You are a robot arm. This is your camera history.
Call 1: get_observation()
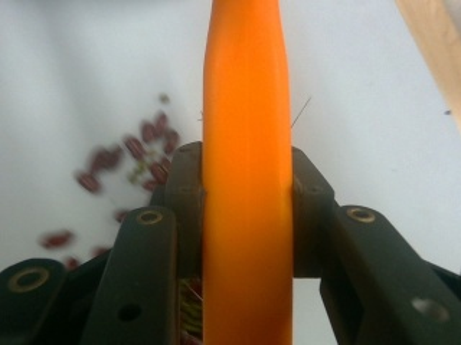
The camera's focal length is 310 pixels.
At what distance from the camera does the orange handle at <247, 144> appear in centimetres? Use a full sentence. The orange handle at <247, 144> sits 6.4 centimeters from the camera.
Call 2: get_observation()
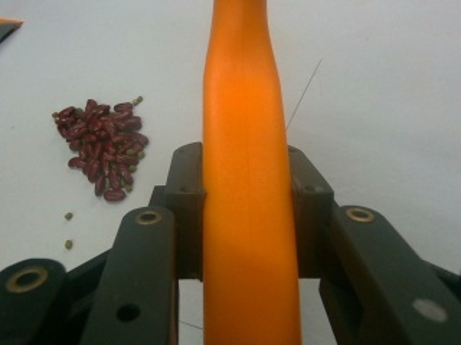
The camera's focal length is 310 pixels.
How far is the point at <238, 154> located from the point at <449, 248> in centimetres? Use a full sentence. Measured point to point, the point at <238, 154> and the point at <449, 248> are 14.0 centimeters apart.
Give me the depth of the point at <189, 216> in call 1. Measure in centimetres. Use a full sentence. Along the camera's viewing axis, the point at <189, 216> in call 1 is 6.5 centimeters out.
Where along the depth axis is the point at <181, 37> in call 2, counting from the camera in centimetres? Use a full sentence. The depth at the point at <181, 37> in call 2 is 27.9 centimeters.
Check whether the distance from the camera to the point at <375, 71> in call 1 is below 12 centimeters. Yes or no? No
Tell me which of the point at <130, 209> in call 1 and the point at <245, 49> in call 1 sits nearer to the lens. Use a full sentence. Comparing how far the point at <130, 209> in call 1 and the point at <245, 49> in call 1 are from the camera, the nearer is the point at <245, 49> in call 1.
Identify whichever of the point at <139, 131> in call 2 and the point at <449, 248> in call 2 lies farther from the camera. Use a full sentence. Comparing the point at <139, 131> in call 2 with the point at <449, 248> in call 2, the object at greater depth is the point at <139, 131> in call 2.
